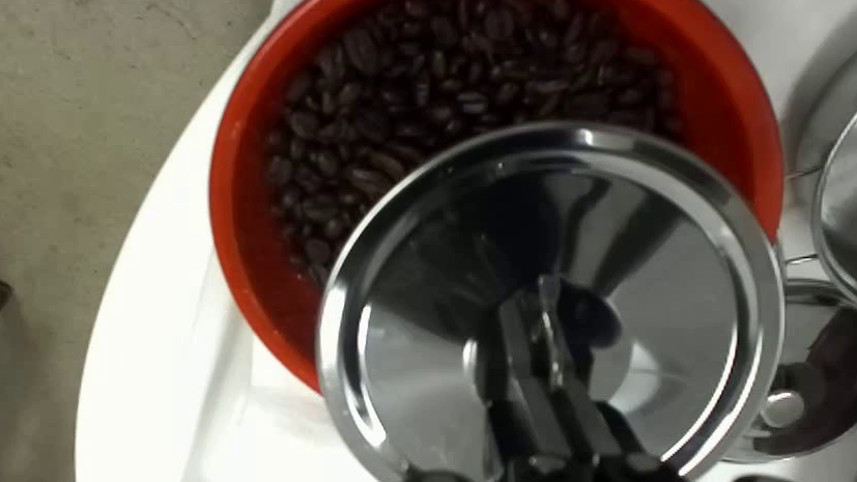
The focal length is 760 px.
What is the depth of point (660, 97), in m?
0.218
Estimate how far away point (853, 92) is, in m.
0.225
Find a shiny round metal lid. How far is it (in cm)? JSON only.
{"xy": [577, 202], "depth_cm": 16.9}
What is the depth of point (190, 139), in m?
0.278
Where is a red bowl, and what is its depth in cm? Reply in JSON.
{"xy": [724, 109], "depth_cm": 20.1}
